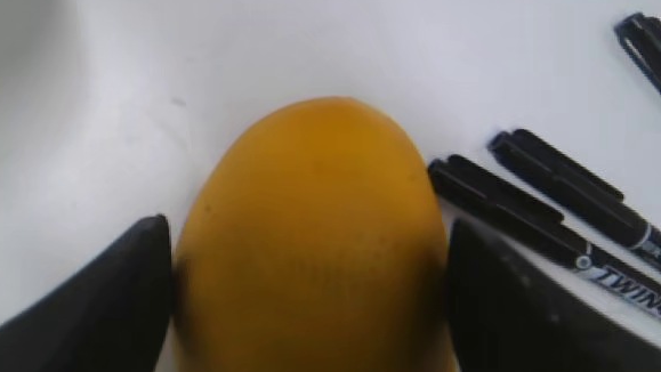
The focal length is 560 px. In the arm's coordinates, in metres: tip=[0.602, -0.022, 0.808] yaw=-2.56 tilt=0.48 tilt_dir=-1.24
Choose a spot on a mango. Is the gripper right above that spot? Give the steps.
Mango: at (313, 257)
Going straight down, the gripper lands at: (308, 276)
Error right in the picture ≈ -0.001 m
Error up in the picture ≈ 0.007 m
Picture right, in the arm's axes = (cos(yaw), sin(yaw)) = (cos(-2.56), sin(-2.56)) = (-0.836, -0.549)
Picture up, in the arm's axes = (-sin(yaw), cos(yaw)) = (0.549, -0.836)
Move = error right * picture right + error up * picture up = -0.001 * (-0.836, -0.549) + 0.007 * (0.549, -0.836) = (0.005, -0.005) m
Target = tip + move = (0.602, -0.022) + (0.005, -0.005) = (0.607, -0.027) m
Distance to move = sqrt(0.005^2 + (-0.005)^2) = 0.007 m
Lined up (within 0.02 m)? 0.007 < 0.02, so yes
